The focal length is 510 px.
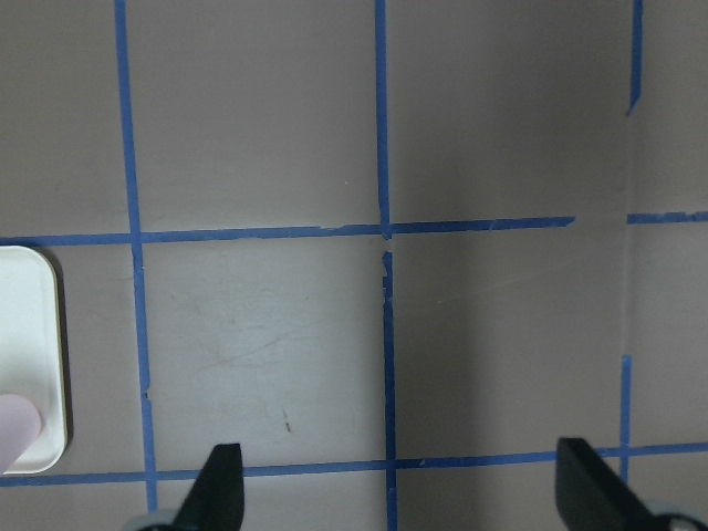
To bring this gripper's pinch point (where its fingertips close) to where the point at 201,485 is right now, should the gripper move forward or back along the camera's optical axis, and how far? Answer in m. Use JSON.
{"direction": "back", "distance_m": 0.038}

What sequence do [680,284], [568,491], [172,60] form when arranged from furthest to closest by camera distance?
[680,284] > [172,60] > [568,491]

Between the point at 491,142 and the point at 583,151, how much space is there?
3.56 inches

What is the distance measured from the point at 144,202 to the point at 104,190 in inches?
1.53

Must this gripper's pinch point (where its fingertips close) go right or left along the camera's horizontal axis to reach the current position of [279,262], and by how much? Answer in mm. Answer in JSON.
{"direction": "left", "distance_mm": 88}

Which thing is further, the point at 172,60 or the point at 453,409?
the point at 453,409

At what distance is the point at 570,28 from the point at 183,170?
39.1 cm

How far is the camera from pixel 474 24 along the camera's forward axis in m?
0.482

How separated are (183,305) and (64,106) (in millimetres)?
216

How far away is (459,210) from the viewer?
49.9 cm

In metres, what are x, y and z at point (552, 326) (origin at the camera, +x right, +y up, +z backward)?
(0.196, -0.059, -0.514)

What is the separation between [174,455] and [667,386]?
0.506 meters

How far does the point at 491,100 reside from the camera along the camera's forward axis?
0.489m

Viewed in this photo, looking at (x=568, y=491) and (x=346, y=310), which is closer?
(x=568, y=491)

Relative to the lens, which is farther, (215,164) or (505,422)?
(505,422)

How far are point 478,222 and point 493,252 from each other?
0.033m

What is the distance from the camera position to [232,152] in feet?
1.599

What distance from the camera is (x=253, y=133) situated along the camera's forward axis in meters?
0.486

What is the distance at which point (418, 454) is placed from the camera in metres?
0.523

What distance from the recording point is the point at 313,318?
50.6 cm

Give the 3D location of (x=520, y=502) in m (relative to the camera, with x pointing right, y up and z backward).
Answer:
(0.170, -0.244, -0.532)

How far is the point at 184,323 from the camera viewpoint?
1.650ft

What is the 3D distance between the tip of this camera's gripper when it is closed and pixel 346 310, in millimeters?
347

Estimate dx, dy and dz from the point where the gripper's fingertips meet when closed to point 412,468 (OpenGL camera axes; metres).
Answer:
(0.044, -0.148, -0.364)

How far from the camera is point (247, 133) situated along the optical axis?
48.6 cm

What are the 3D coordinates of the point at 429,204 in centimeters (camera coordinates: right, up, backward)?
(7.0, 6.2, -49.8)

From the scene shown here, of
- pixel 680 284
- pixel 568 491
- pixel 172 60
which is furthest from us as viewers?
pixel 680 284
